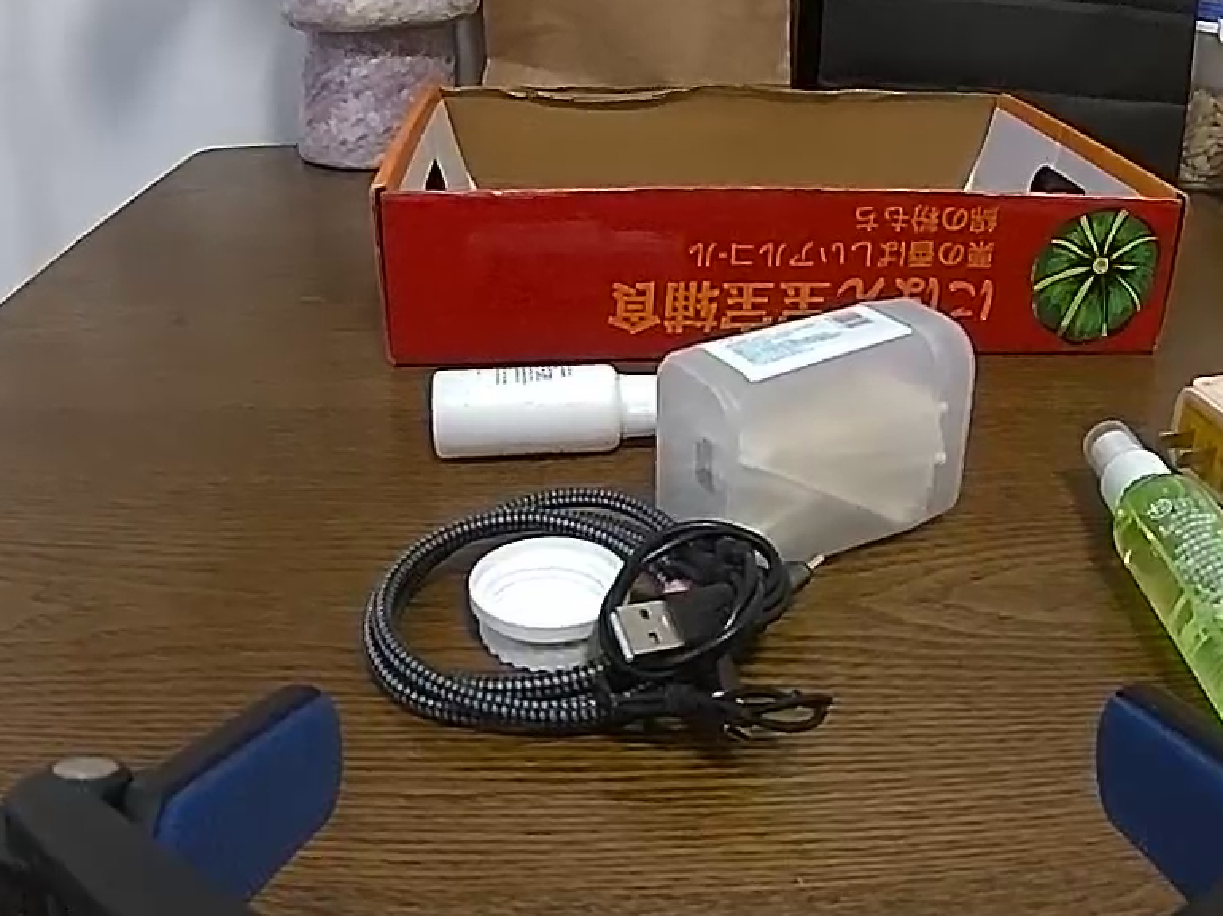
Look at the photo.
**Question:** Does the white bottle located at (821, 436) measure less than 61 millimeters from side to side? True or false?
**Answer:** false

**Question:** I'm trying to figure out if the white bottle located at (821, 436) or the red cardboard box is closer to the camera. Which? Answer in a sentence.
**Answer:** In the comparison between the white bottle located at (821, 436) and the red cardboard box, the closer to the camera is the white bottle.

